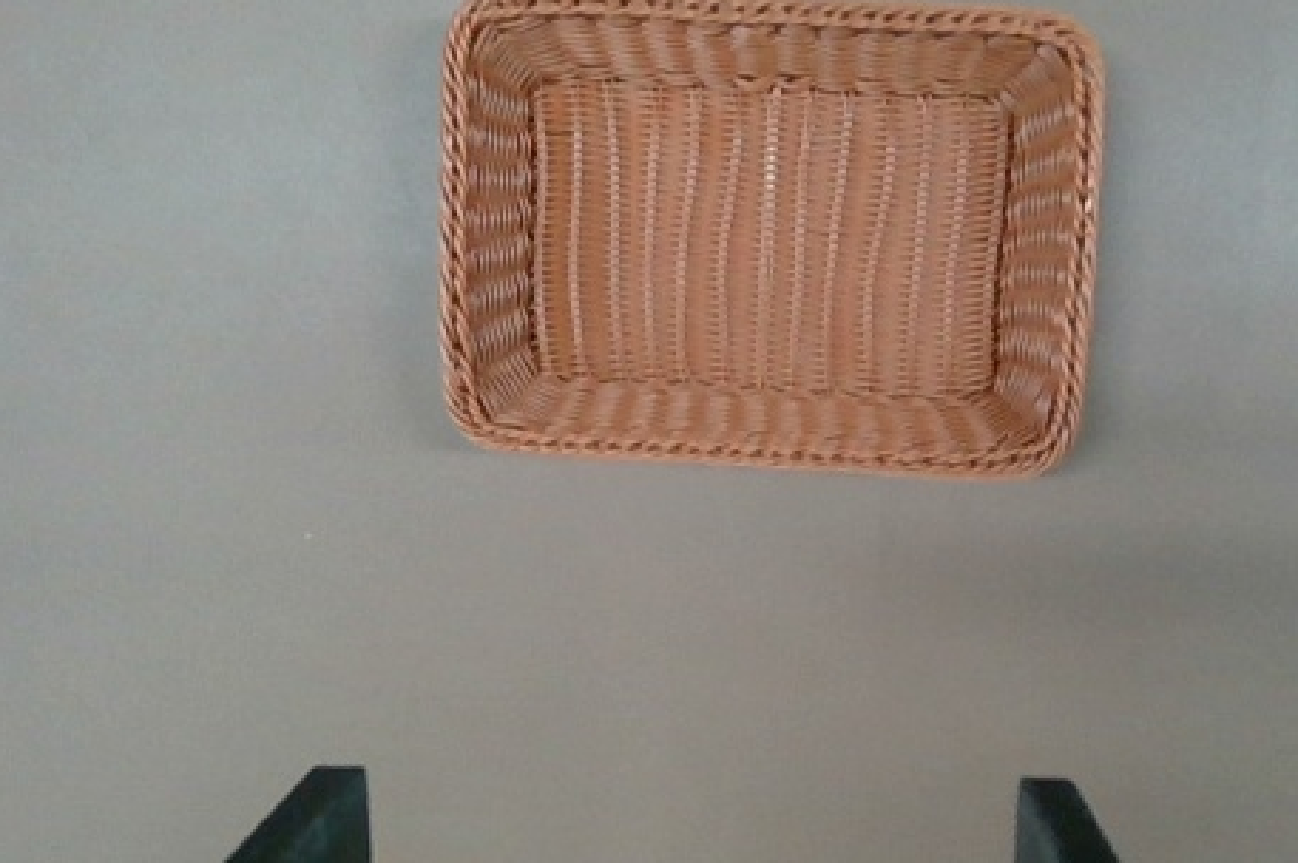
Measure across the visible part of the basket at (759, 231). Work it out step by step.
Physical size ≈ 34.2 cm
Edges: (443, 214), (1092, 248)
Size in the image = √((1092 - 443)² + (248 - 214)²) = 650 px
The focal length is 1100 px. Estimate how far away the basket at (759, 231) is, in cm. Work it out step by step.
Depth = focal length · physical size / size in the image = 1100 · 34.2 / 650 = 57.9 cm
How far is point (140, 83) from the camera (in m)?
0.631
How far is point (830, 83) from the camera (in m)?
0.618
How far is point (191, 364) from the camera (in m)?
0.653
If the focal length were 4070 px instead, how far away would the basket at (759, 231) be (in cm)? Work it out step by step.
Depth = focal length · physical size / size in the image = 4070 · 34.2 / 650 = 214.1 cm
